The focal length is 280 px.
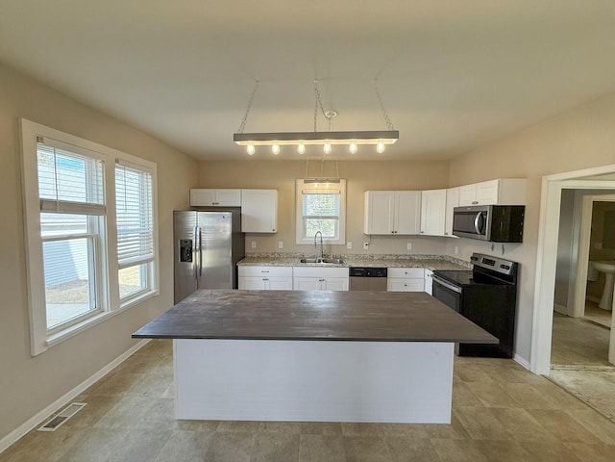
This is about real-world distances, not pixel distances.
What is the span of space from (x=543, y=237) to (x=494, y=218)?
45cm

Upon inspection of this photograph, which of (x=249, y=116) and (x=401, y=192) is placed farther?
(x=401, y=192)

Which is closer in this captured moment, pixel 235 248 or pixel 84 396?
pixel 84 396

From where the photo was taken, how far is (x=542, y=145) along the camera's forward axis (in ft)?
9.07

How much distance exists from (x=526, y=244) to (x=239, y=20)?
10.9 feet

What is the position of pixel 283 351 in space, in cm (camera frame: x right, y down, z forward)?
(-18, 92, 209)

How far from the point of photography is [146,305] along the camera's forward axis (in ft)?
11.1

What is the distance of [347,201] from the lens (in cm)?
475

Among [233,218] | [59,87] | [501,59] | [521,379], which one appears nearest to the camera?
[501,59]

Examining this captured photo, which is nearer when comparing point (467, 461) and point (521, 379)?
point (467, 461)

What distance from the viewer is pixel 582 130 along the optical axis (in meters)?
2.35

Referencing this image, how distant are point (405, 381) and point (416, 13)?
91.7 inches

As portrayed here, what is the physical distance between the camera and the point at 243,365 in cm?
209

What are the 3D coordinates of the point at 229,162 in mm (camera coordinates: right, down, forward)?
(-1357, -1191, 4777)

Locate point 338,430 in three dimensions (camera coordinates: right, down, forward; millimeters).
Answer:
(231, 1474, 2037)

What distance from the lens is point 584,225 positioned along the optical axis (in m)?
4.30

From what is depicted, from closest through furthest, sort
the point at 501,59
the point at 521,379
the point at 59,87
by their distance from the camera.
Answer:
the point at 501,59 → the point at 59,87 → the point at 521,379

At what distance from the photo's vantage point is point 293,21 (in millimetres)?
1402

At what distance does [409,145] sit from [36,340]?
4278 mm

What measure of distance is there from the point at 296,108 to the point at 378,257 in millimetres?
3041

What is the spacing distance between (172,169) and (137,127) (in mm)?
886

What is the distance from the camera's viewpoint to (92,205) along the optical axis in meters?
2.54

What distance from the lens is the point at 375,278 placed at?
4.12 metres
